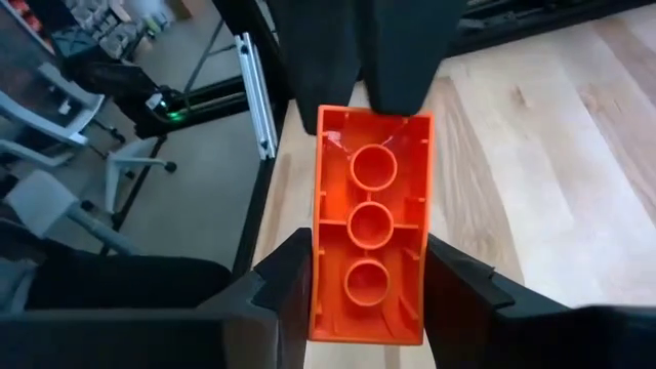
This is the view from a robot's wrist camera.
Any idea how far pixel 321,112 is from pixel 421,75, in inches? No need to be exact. 1
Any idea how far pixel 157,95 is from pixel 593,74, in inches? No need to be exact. 22
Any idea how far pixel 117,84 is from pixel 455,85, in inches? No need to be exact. 19
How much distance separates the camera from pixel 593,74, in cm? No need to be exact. 32
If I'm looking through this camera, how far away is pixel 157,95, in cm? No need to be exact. 53
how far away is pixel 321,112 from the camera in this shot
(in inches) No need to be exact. 4
